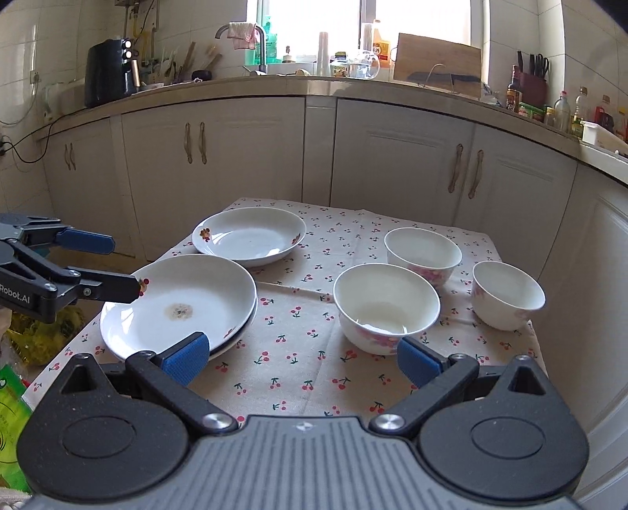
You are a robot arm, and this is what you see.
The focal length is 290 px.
1. Camera distance of point (x=303, y=275)? A rough figure will do.
~405 mm
2. Depth of point (x=355, y=399) from the viewer? A rough figure will do.
~241 mm
3. I want to know how far point (x=130, y=179) is from the camera. A rough figure will do.
~1008 mm
4. How far does point (x=185, y=106) lie from the point of view of this shot? A rough figure will do.
~790 mm
5. Estimate how far from the lens point (x=544, y=281) is. A rough figure will do.
~722 mm
6. Depth reading at point (x=272, y=219)? A rough figure will do.
~510 mm
7. Please report the distance between the lens and point (x=253, y=145). A rough figure will do.
~821 mm
